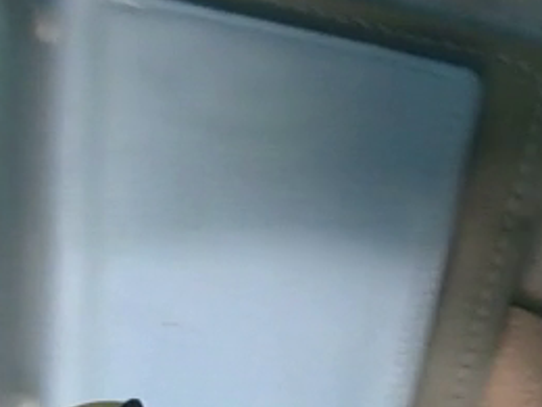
- How far off is point x=315, y=149 from whoever took this picture?
1. 36.6cm
2. 20.8cm
3. 11.8cm
4. 64.7cm
- 3
- How far off is point x=461, y=147 from whoever took this picture?
1. 22.4cm
2. 5.9cm
3. 43.5cm
4. 11.5cm
- 4
- How far off is point x=445, y=176 from whoever took this picture?
1. 23.2cm
2. 46.1cm
3. 11.7cm
- 3
- How far off is point x=201, y=374 from whoever took this picture?
1. 50.3cm
2. 26.4cm
3. 13.9cm
4. 7.3cm
- 3
- How far off is point x=230, y=234 from whoever took this picture?
1. 12.6cm
2. 1.6cm
3. 3.1cm
4. 6.3cm
- 1
- How far off is point x=297, y=216 from whoever took this picture?
1. 21.2cm
2. 12.2cm
- 2
